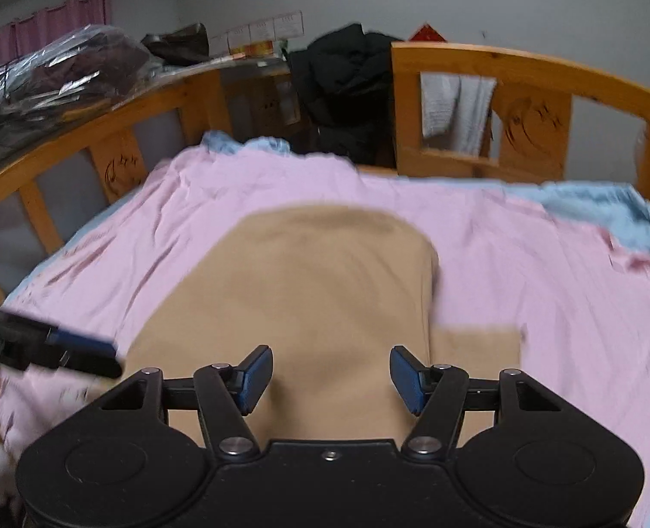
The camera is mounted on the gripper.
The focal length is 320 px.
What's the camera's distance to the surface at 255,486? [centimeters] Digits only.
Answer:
4.5
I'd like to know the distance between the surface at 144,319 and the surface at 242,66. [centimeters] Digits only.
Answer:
83.8
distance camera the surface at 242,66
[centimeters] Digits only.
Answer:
83.1
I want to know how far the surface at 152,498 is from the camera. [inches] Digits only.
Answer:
1.5
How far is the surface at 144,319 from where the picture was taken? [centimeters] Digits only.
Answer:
32.3
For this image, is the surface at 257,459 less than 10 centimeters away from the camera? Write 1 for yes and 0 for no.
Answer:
1
